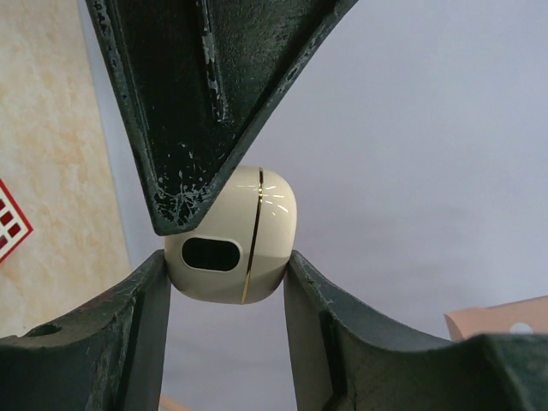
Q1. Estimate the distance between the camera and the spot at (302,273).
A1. 0.118 meters

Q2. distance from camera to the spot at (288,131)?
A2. 0.610 meters

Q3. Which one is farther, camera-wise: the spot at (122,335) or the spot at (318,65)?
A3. the spot at (318,65)

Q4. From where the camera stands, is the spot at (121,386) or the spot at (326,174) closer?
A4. the spot at (121,386)

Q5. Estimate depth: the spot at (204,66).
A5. 0.089 meters

